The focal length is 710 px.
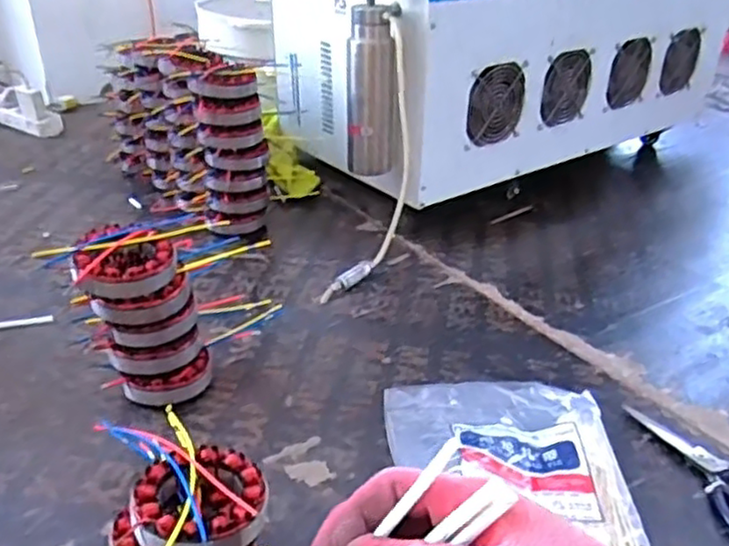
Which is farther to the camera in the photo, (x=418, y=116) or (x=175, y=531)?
(x=418, y=116)

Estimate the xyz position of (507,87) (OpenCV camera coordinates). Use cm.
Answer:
(20.4, -26.4, 100.5)

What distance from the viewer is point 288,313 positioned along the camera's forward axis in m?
0.831

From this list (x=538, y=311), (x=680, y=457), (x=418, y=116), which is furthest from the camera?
(x=418, y=116)

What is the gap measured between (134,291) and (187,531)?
9.86 inches

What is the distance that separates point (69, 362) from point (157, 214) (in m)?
0.373

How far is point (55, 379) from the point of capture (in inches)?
27.99

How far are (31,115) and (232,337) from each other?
2.492 feet

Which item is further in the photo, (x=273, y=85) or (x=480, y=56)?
(x=273, y=85)

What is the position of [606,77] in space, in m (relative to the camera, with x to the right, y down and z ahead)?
(0.388, -0.312, 1.127)

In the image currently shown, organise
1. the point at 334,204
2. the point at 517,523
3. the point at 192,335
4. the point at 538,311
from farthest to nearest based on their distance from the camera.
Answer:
the point at 334,204
the point at 538,311
the point at 192,335
the point at 517,523

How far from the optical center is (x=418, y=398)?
2.269ft

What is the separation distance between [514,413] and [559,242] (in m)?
0.428

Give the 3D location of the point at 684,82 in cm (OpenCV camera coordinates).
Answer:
(59.0, -35.0, 129.2)

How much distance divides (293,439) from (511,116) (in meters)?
0.614

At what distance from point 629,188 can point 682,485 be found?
74.3 cm

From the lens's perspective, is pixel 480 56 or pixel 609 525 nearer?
pixel 609 525

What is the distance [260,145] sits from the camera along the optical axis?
95.3 cm

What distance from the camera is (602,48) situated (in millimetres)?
1091

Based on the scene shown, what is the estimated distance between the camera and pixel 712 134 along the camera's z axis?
1449mm

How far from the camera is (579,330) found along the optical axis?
31.89 inches

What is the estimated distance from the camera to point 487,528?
0.273 metres

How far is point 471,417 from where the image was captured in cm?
65.7
